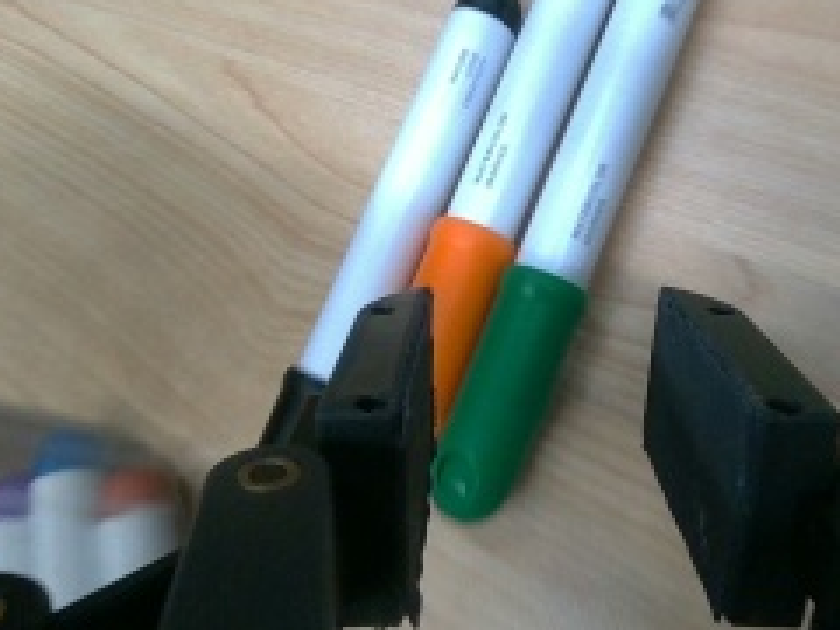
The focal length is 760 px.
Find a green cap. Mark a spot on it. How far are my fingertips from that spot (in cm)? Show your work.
Where the fingertips would meet: at (527, 365), depth ≈ 11.2 cm
Green cap: at (509, 393), depth ≈ 13.5 cm
Forward = object depth - fingertip depth = 13.5 - 11.2 = 2.3 cm
Right of the fingertips ≈ -0.1 cm
Down from the fingertips ≈ 0.6 cm
Total distance = sqrt(forward^2 + right^2 + down^2) = sqrt(2.3^2 + (-0.1)^2 + 0.6^2) = 2.4 cm
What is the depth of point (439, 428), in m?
0.142
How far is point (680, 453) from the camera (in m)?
0.092
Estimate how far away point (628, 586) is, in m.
0.136
